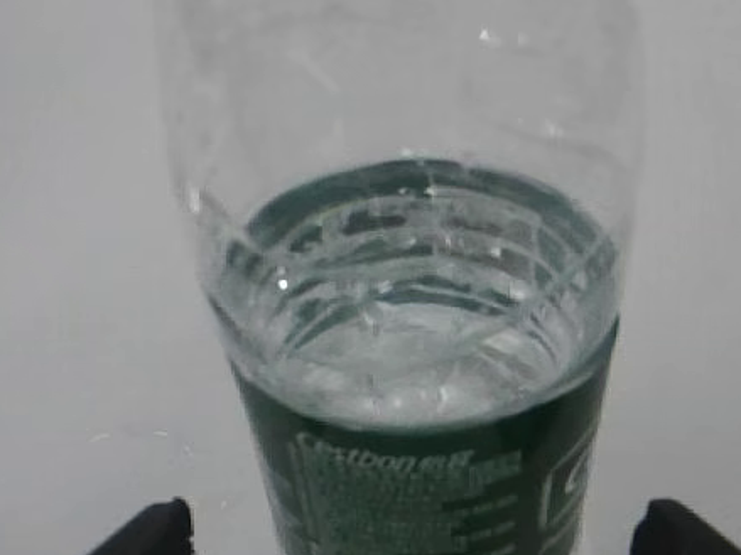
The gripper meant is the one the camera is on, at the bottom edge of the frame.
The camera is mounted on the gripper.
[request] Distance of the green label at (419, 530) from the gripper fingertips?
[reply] About 0.2 inches from the green label at (419, 530).
